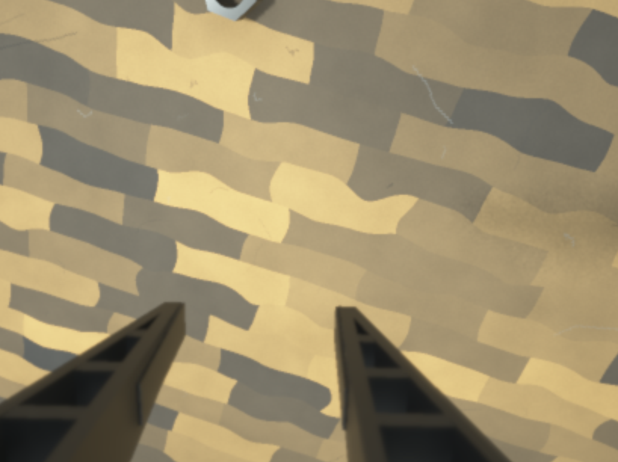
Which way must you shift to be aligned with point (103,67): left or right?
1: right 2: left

2

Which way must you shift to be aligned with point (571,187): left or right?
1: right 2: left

1

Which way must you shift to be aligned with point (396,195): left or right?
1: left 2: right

2

